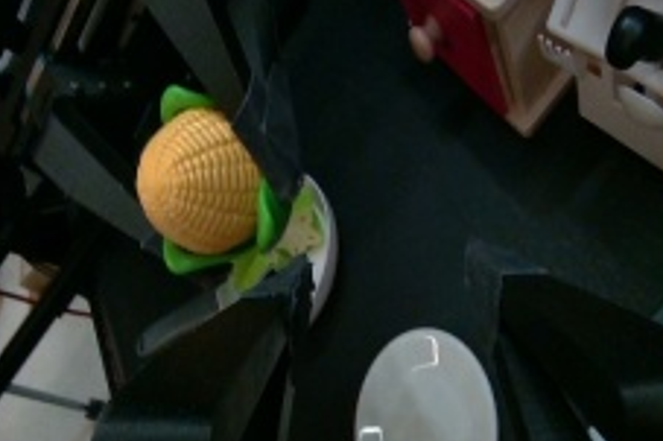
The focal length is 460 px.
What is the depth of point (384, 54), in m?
0.437
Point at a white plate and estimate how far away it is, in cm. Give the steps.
Location: (424, 427)
Edge pixels: (354, 433), (497, 433)
Size in the image = 497 - 354 = 143 px
Physical size: about 9.8 cm
Depth = focal length * physical size / size in the image = 460 * 9.8 / 143 = 31.5 cm
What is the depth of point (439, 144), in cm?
37.4
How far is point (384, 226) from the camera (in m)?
0.374
